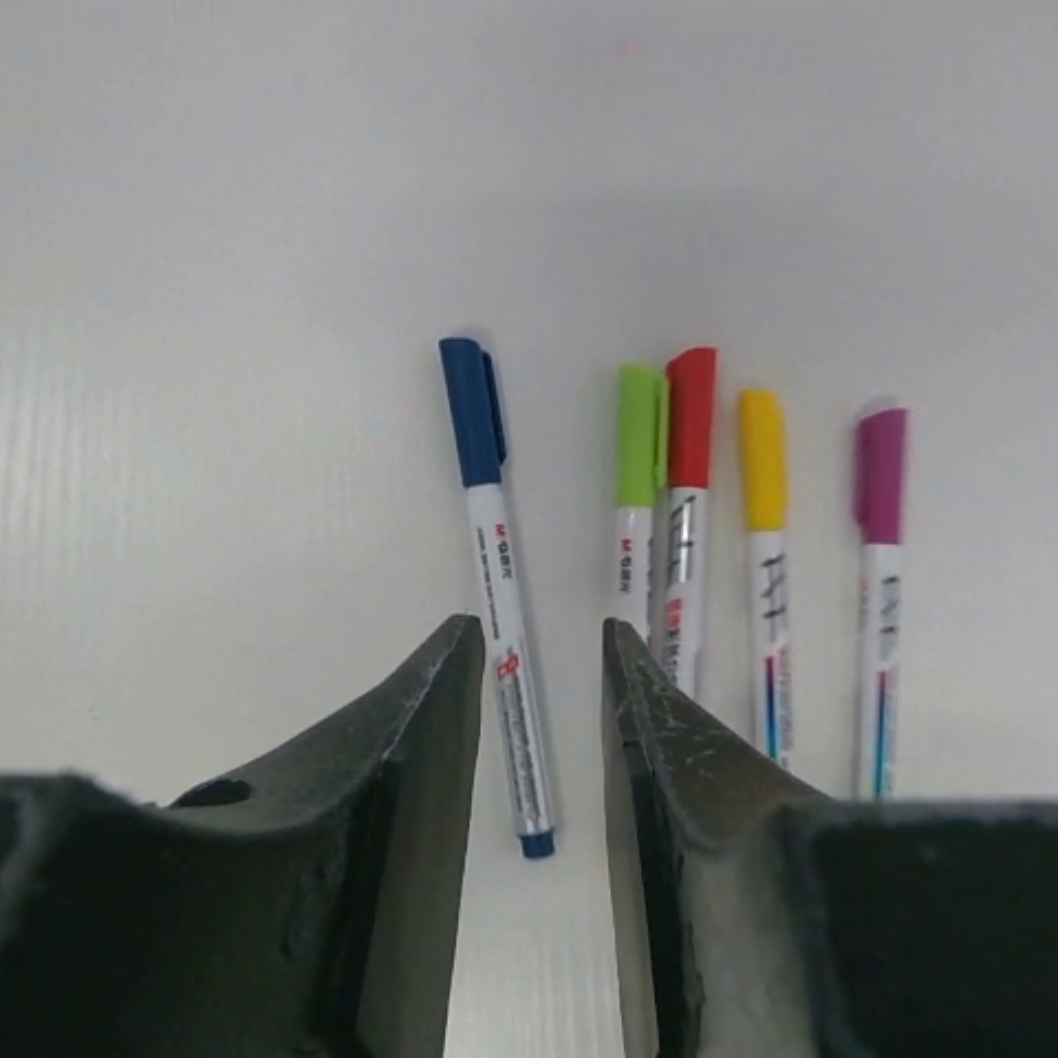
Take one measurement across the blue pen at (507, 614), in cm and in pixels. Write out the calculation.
Physical span ≈ 14.2 cm
Edges: (464, 340), (546, 856)
Apparent span = √((546 - 464)² + (856 - 340)²) = 522 px
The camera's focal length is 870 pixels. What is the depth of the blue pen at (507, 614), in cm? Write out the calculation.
Distance = focal length · physical span / apparent span = 870 · 14.2 / 522 = 23.7 cm
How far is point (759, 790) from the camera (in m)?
0.077
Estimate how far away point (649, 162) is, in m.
0.263
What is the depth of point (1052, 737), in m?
0.269
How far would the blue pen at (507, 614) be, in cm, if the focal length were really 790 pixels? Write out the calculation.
Distance = focal length · physical span / apparent span = 790 · 14.2 / 522 = 21.5 cm
